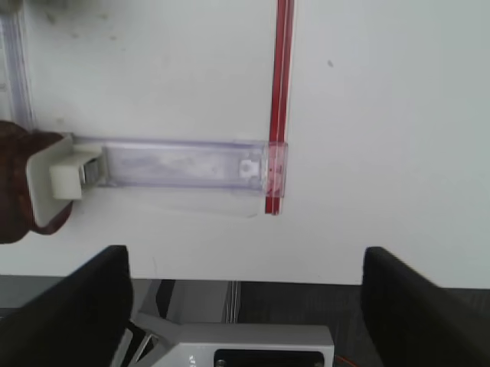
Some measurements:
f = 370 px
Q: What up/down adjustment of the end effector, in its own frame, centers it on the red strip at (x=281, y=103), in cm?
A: 2.6 centimeters up.
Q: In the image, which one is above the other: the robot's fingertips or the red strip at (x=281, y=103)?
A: The red strip at (x=281, y=103).
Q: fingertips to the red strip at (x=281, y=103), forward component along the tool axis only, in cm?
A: 14.4 centimeters forward.
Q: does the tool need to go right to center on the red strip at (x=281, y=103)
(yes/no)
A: yes
